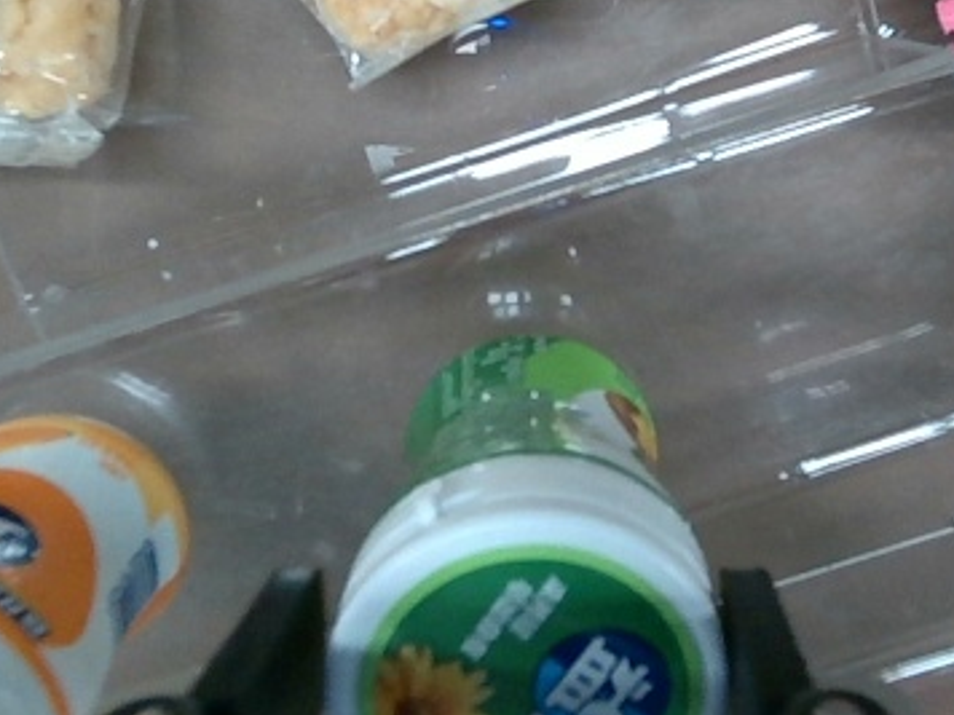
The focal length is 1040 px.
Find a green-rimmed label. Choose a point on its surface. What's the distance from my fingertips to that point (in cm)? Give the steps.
Where the fingertips would meet: at (528, 605), depth ≈ 15.5 cm
Green-rimmed label: at (531, 684), depth ≈ 13.5 cm
Ahead = object depth - fingertip depth = 13.5 - 15.5 = -2.0 cm
Right of the fingertips ≈ 0.2 cm
Down from the fingertips ≈ 0.4 cm
Total distance = √(ahead² + right² + down²) = √((-2.0)² + 0.2² + 0.4²) = 2.0 cm
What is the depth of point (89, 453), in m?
0.20
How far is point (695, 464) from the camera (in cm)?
30.5
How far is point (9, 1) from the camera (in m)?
0.23
